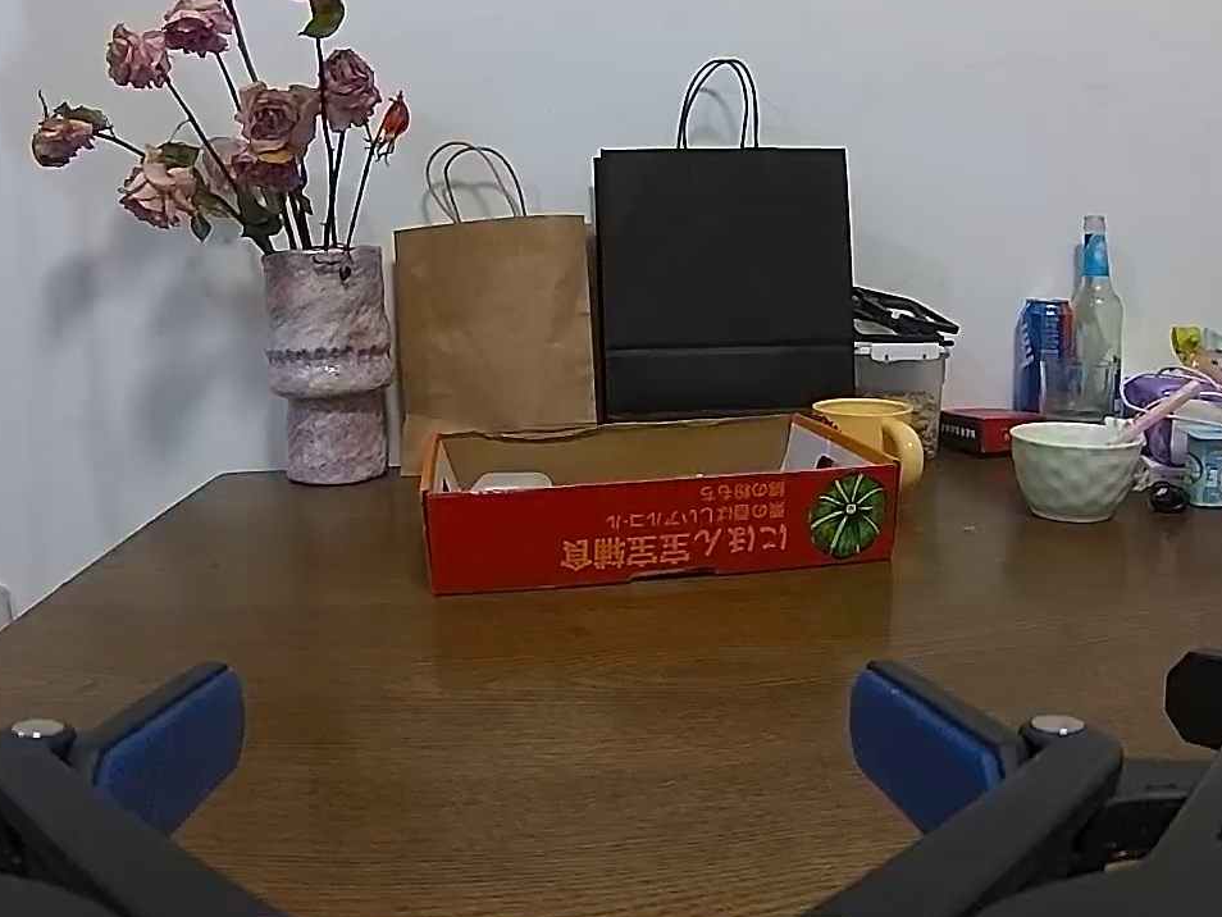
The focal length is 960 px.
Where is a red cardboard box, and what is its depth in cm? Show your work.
Location: (715, 496)
Opposite edges: (424, 515), (897, 487)
Size in pixels = √((897 - 424)² + (515 - 487)²) = 474 px
True size ≈ 32.4 cm
Distance = focal length · true size / size in pixels = 960 · 32.4 / 474 = 65.6 cm
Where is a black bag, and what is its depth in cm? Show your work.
Location: (721, 247)
Opposite edges: (597, 241), (849, 235)
Size in pixels = √((849 - 597)² + (241 - 235)²) = 252 px
True size ≈ 25.5 cm
Distance = focal length · true size / size in pixels = 960 · 25.5 / 252 = 97.1 cm
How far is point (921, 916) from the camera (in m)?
0.062
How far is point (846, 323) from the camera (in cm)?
92.9
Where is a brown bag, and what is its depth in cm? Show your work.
Location: (493, 299)
Opposite edges: (396, 309), (589, 300)
Size in pixels = √((589 - 396)² + (309 - 300)²) = 193 px
True size ≈ 20.7 cm
Distance = focal length · true size / size in pixels = 960 · 20.7 / 193 = 103.0 cm
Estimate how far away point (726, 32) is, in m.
0.989
